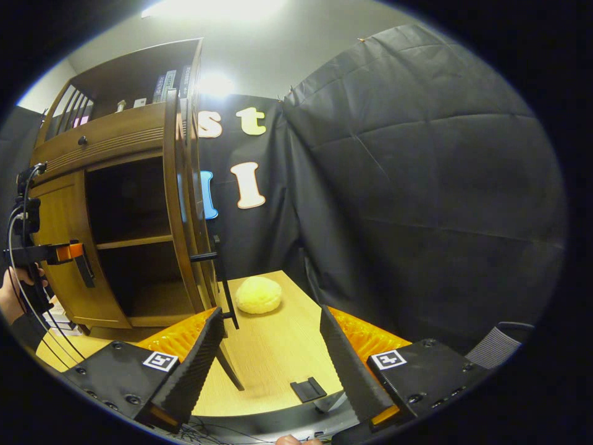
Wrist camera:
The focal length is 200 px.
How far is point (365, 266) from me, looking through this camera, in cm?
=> 84.8cm
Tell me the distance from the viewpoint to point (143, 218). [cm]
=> 59.7cm
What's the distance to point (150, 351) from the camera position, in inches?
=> 2.1in
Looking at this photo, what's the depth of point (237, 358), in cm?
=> 39.4cm
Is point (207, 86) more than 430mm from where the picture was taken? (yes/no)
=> yes
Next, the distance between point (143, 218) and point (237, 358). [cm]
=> 64.7cm
